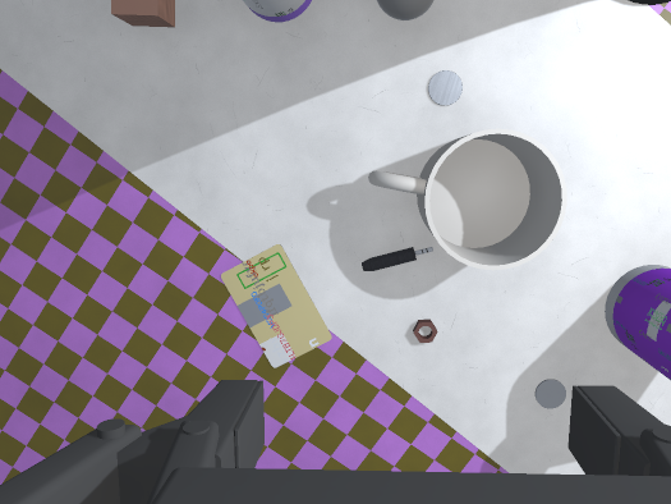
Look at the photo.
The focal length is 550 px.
Q1. What distance separates the coin seen at (445, 87) from the camera? Round it. Spell it out.
A1. thirty-nine centimetres

Q2. What's the camera depth reading for the card seen at (276, 306)? Round it. Spell it out.
A2. forty-three centimetres

Q3. I'd like the distance from the camera to the nut seen at (428, 337). Round it. Spell it out.
A3. forty-two centimetres

Q4. Give the depth of the spot at (444, 402) relative to the camera. Round it. Spell it out.
A4. forty-three centimetres

Q5. How much farther away does the spot at (284, 338) sit than the spot at (256, 441)? Round it. Spell it out.
A5. thirty-two centimetres

Q6. How much distance separates the camera from the mug seen at (488, 197)? Round it. Spell it out.
A6. forty centimetres

Q7. Estimate how far the card seen at (276, 306) lies from the mug seen at (488, 197) in the physical scene. Round it. Spell it out.
A7. eighteen centimetres

Q8. Distance between the plug seen at (393, 259) and the nut seen at (428, 337) please
Round it. Spell it out.
A8. seven centimetres

